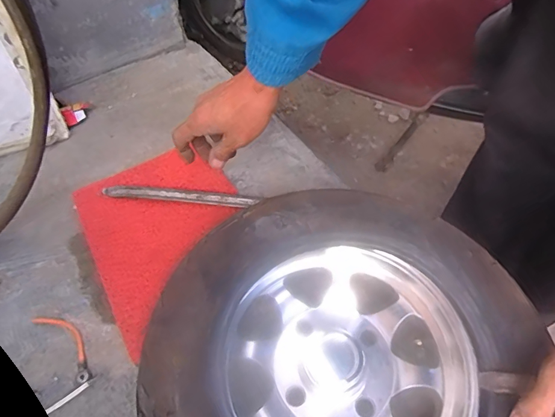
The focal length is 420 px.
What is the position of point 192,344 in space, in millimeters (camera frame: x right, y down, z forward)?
(-79, 125, 390)

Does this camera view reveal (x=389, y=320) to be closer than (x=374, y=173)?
Yes

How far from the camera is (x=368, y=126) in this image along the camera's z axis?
125.8 cm

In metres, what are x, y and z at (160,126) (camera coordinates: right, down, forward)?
(-0.201, -0.140, 0.724)

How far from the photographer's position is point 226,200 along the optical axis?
60.1cm

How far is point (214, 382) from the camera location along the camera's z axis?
0.386 metres

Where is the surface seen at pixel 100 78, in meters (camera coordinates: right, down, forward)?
(-0.327, -0.239, 0.779)

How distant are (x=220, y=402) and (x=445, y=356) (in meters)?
0.234

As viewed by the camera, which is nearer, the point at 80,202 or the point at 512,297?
the point at 512,297

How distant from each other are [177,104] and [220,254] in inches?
16.15

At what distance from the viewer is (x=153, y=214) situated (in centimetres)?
60.1

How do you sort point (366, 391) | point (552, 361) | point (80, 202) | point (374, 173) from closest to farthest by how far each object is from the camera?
1. point (552, 361)
2. point (366, 391)
3. point (80, 202)
4. point (374, 173)

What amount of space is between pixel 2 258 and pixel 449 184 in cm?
100.7

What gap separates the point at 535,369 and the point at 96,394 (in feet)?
1.497

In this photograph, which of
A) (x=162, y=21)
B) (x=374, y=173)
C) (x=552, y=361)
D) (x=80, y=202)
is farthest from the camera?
(x=374, y=173)

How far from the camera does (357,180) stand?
1.144 meters

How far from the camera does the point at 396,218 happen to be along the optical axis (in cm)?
47.7

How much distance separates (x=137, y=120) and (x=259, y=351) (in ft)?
1.548

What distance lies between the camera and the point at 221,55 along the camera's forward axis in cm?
138.4

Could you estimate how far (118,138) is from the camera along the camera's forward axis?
2.320 feet

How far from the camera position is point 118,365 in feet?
1.631

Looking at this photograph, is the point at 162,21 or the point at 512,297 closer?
the point at 512,297

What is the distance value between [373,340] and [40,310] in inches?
16.20
